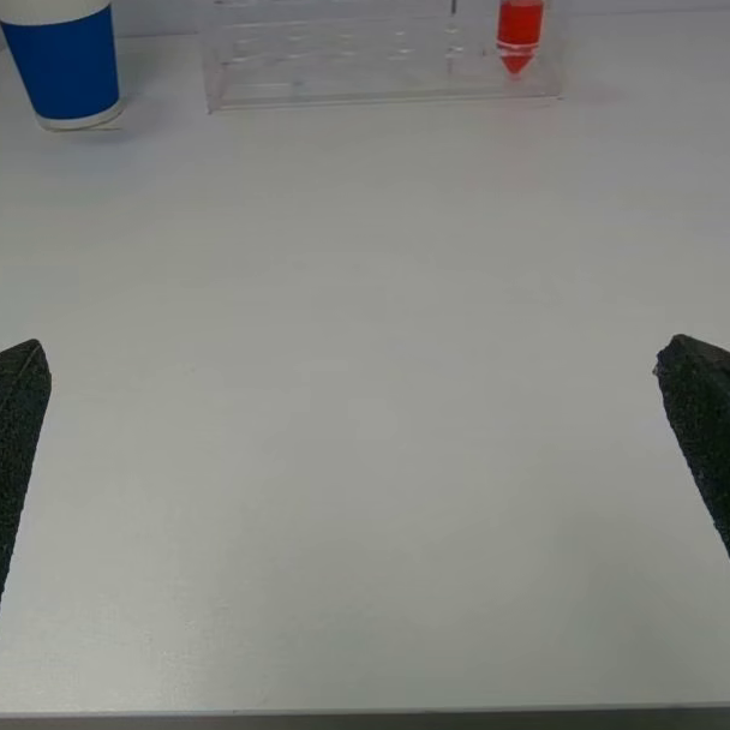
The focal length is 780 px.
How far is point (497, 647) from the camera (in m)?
0.234
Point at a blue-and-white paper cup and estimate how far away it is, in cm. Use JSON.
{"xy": [60, 42], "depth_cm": 48.8}
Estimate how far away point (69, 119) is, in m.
0.527
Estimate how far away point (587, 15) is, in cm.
65.5
